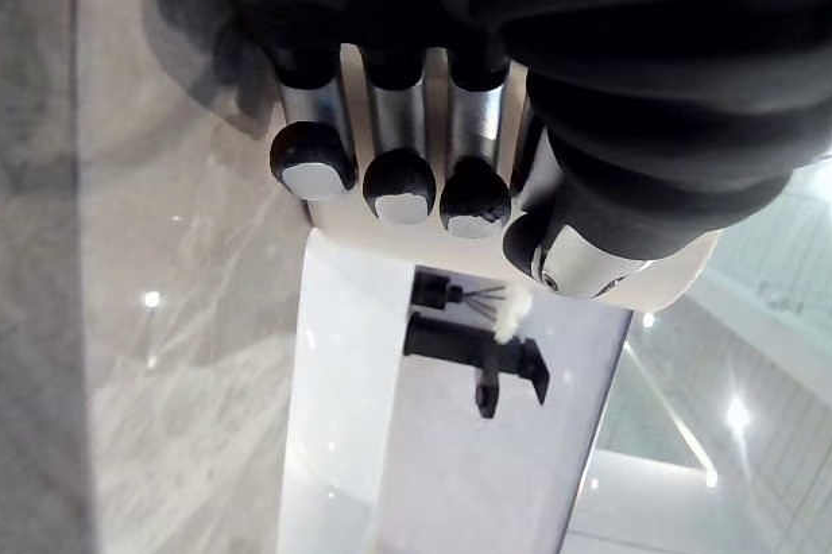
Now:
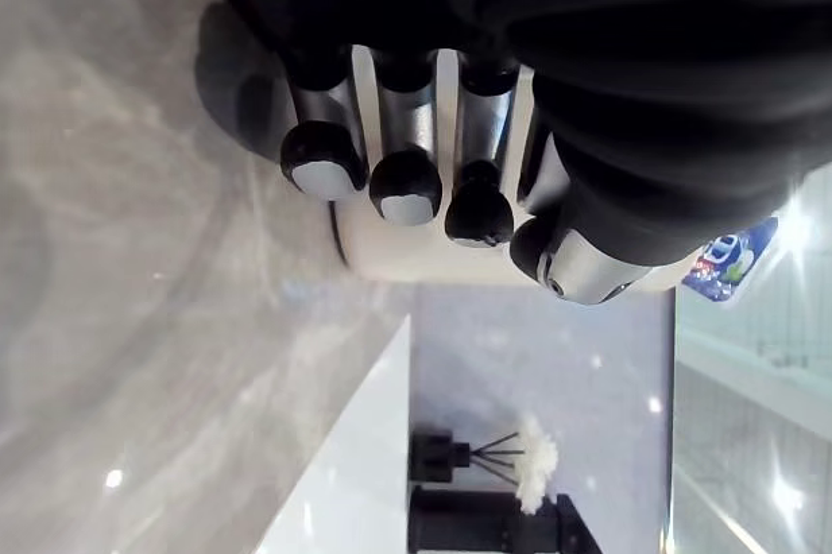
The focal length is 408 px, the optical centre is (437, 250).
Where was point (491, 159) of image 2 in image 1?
on the gripper
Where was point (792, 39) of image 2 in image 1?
on the gripper
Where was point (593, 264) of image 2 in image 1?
on the gripper
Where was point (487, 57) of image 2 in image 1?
on the gripper
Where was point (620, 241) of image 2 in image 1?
on the gripper
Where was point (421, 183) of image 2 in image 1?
on the gripper
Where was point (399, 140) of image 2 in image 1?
on the gripper
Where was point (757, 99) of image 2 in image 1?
on the gripper
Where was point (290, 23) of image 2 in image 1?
on the gripper
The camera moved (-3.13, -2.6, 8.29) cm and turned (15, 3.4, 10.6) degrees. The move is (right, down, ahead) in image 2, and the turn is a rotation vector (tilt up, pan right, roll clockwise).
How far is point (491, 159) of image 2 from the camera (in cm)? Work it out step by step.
Match in image 1: it moves with the camera, so can't triangulate
Depth by eye ≈ 12.0 cm
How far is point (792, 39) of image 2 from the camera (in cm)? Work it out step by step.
Match in image 1: it moves with the camera, so can't triangulate
Depth by eye ≈ 4.2 cm
